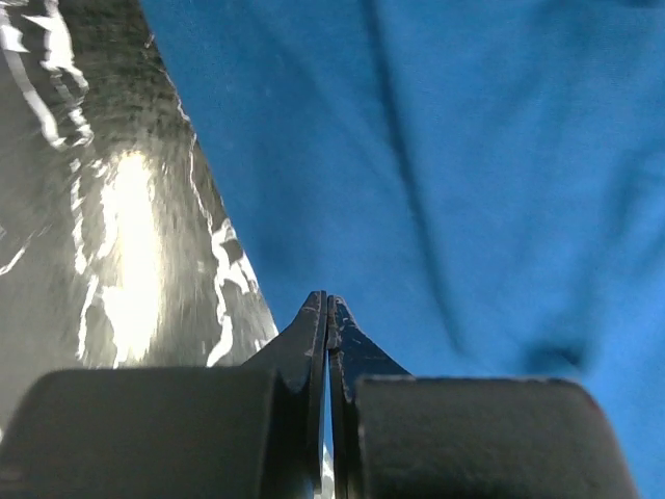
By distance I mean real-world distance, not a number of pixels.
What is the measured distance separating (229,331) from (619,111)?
19.0cm

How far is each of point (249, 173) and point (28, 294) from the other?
96mm

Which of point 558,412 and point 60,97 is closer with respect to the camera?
point 558,412

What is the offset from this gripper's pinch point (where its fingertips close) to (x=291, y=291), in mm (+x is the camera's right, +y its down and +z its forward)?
(-16, -3, 23)

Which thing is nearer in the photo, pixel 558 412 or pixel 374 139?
pixel 558 412

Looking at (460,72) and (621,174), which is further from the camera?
(621,174)

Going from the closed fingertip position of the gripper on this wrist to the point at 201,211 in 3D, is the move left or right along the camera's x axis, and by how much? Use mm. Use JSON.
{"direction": "left", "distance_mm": 49}

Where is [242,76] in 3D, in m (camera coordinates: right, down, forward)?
(-0.032, -0.061, 0.139)

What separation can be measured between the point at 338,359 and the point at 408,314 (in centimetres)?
10.3

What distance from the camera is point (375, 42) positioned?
139 millimetres

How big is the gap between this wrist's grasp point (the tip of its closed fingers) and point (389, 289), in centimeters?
4.0

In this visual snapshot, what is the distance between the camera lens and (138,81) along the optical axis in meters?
0.135

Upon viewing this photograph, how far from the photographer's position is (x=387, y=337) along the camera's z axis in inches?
7.41

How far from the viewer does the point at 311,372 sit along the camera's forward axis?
79 mm

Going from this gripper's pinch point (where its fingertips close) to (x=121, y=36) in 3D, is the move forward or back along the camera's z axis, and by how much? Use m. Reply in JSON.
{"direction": "back", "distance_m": 0.020}

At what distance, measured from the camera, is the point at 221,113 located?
0.467 feet

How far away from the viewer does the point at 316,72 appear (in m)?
0.138

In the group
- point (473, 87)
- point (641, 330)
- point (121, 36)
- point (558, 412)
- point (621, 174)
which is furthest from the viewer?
point (641, 330)

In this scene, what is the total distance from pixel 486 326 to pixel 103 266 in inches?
6.72

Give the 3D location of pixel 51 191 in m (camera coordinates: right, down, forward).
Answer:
(-0.100, -0.022, 0.141)

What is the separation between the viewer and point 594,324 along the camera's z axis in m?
0.205

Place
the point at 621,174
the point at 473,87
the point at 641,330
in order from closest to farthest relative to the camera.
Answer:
the point at 473,87 → the point at 621,174 → the point at 641,330

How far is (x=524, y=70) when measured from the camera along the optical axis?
0.152 m

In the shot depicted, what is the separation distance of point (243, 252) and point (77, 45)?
0.288 ft

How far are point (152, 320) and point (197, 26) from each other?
0.368 ft

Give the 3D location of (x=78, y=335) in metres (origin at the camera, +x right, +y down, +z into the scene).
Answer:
(-0.103, 0.033, 0.162)

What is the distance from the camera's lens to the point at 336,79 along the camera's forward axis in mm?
140
